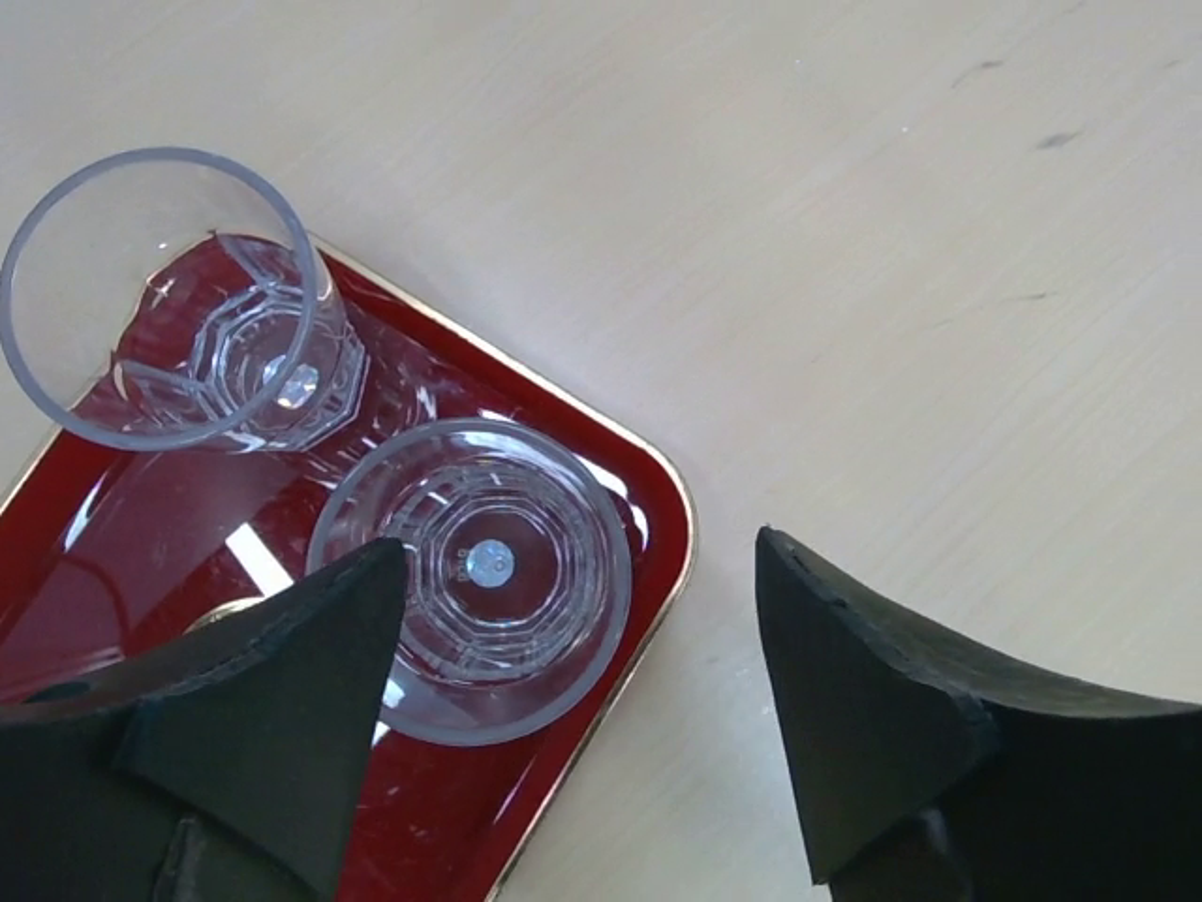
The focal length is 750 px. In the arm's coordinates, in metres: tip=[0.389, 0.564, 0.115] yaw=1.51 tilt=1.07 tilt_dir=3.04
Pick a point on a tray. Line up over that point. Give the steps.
Tray: pixel (123, 545)
Where the gripper would land: (571, 567)
Error right in the picture ≈ -0.129 m
Error up in the picture ≈ 0.007 m
Picture right, in the arm's axes = (cos(yaw), sin(yaw)) = (cos(1.51), sin(1.51)) = (0.061, 0.998)
Picture up, in the arm's axes = (-sin(yaw), cos(yaw)) = (-0.998, 0.061)
Move = error right × picture right + error up × picture up = -0.129 × (0.061, 0.998) + 0.007 × (-0.998, 0.061) = (-0.015, -0.128) m
Goal = tip + move = (0.389, 0.564) + (-0.015, -0.128) = (0.374, 0.436) m
Length of the move = √((-0.015)² + (-0.128)²) = 0.129 m
Lined up before moving (within 0.02 m)? 0.129 ≥ 0.02, so no
